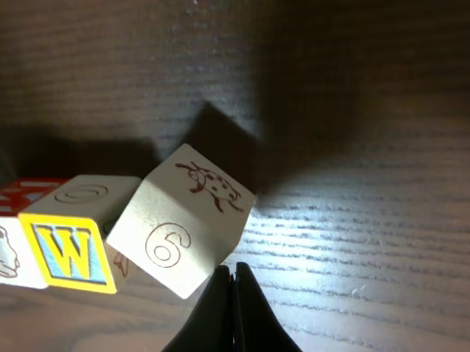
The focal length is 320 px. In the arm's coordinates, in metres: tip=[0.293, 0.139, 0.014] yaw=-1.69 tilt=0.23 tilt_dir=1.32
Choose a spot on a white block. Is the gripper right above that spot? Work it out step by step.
White block: at (175, 234)
Going straight down, the gripper lands at: (242, 241)
Offset right in the picture ≈ -0.013 m
Offset up in the picture ≈ 0.020 m
Picture right, in the arm's axes = (cos(yaw), sin(yaw)) = (cos(-1.69), sin(-1.69)) = (-0.119, -0.993)
Picture up, in the arm's axes = (-sin(yaw), cos(yaw)) = (0.993, -0.119)
Move = offset right × picture right + offset up × picture up = -0.013 × (-0.119, -0.993) + 0.020 × (0.993, -0.119) = (0.021, 0.011) m
Goal = tip + move = (0.293, 0.139) + (0.021, 0.011) = (0.314, 0.150) m
Distance to move = √(0.021² + 0.011²) = 0.024 m
Lined up (within 0.02 m)? 0.024 ≥ 0.02, so no
